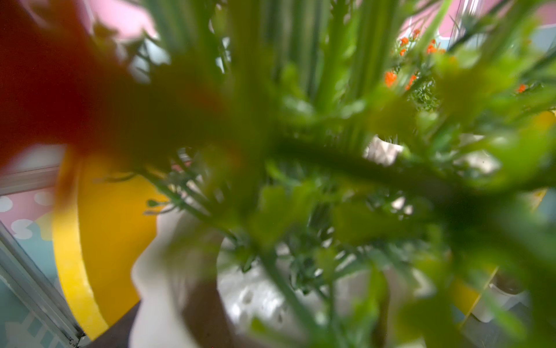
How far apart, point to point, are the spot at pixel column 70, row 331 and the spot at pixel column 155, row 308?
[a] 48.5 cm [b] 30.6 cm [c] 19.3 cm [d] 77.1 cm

d

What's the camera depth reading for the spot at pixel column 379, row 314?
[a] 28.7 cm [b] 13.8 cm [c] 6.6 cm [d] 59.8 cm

c

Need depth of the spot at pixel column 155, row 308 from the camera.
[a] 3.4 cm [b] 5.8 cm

b

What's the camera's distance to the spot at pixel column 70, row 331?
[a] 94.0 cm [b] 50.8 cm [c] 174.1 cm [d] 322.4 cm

b

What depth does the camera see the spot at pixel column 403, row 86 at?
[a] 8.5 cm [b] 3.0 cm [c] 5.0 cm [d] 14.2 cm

c

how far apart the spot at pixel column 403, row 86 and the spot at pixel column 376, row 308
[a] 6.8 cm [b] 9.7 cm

a

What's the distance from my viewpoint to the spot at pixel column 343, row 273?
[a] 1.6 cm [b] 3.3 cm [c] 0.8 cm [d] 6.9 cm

d

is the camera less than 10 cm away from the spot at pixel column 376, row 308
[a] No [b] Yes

b

